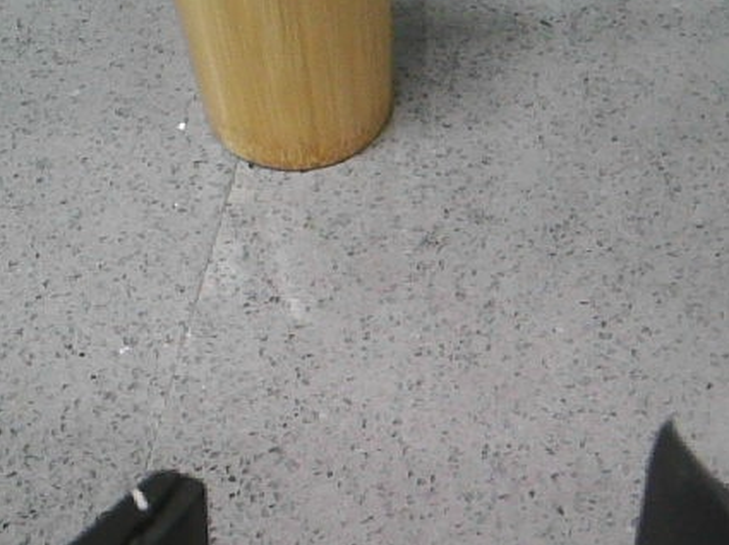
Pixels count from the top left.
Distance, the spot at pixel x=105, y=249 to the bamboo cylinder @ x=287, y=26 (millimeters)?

114 mm

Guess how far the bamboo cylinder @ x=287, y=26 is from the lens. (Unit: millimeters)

288 mm

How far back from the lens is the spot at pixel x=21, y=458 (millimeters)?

288 mm

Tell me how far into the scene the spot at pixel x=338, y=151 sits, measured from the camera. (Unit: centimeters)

34.5 cm

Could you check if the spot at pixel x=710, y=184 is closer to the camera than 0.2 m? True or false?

false

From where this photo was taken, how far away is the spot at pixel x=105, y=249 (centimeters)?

33.4 cm

